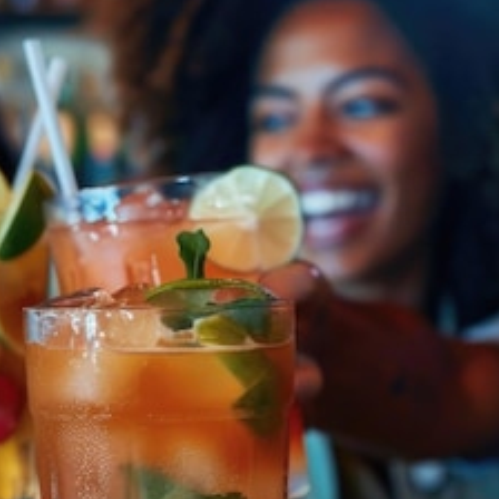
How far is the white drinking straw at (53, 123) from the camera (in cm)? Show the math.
Opposite edges: (30, 38), (72, 206)
Physical size ≈ 14.7 cm
Size in pixels = √((72 - 30)² + (206 - 38)²) = 173 px
Focal length ≈ 1380 px
Depth = focal length × physical size / size in pixels = 1380 × 14.7 / 173 = 117.3 cm
